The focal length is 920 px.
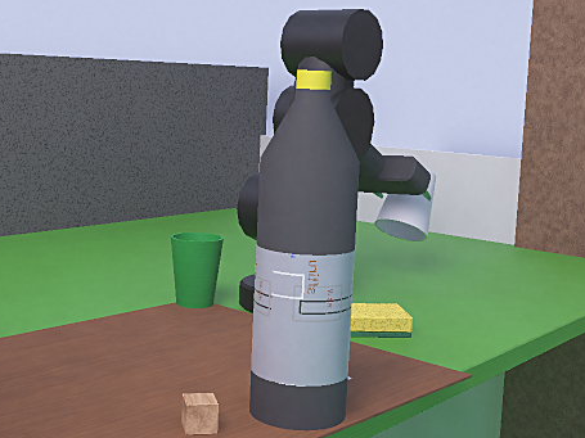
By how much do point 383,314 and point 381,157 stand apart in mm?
295

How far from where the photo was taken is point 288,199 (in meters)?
0.79

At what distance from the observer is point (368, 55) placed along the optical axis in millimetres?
1238

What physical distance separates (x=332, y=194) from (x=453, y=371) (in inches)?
12.49

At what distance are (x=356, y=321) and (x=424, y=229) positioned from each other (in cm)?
34.0

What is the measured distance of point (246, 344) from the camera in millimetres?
1058

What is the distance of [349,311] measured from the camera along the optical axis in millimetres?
824

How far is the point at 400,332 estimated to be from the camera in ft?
3.72

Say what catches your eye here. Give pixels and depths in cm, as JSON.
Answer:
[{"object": "cube", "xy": [199, 414], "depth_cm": 78.4}, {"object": "bottle", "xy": [305, 265], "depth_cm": 79.0}, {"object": "cup", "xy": [196, 267], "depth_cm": 119.4}]

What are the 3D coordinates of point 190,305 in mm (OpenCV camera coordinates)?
(-133, 113, 1208)

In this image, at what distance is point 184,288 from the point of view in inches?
47.43

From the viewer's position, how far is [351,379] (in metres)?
0.96

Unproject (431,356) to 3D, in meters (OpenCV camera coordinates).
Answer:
(0.157, 0.156, 1.066)

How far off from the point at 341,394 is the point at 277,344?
7.7cm

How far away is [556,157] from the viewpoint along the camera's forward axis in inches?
69.46
